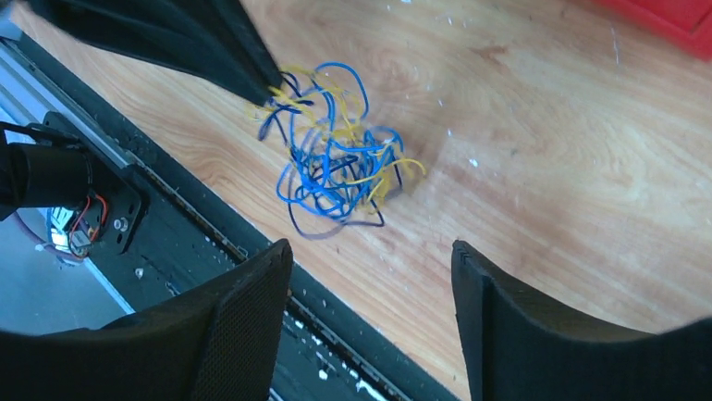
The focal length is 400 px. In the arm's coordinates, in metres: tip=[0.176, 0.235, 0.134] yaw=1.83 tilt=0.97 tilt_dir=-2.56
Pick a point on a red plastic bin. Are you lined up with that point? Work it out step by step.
Red plastic bin: at (698, 10)
Where the gripper would land if lowered vertically: (458, 232)
Error right in the image ~ 0.121 m
Error up in the image ~ 0.104 m
Image right, in the arm's axes = (cos(yaw), sin(yaw)) = (cos(1.83), sin(1.83)) = (-0.256, 0.967)
Image up, in the arm's axes = (-sin(yaw), cos(yaw)) = (-0.967, -0.256)
Move = error right * image right + error up * image up = 0.121 * (-0.256, 0.967) + 0.104 * (-0.967, -0.256) = (-0.132, 0.090) m
New position = tip + move = (0.176, 0.235) + (-0.132, 0.090) = (0.044, 0.325) m
Distance to move = sqrt((-0.132)**2 + 0.090**2) = 0.160 m
Lined up (within 0.02 m)? 0.160 >= 0.02, so no
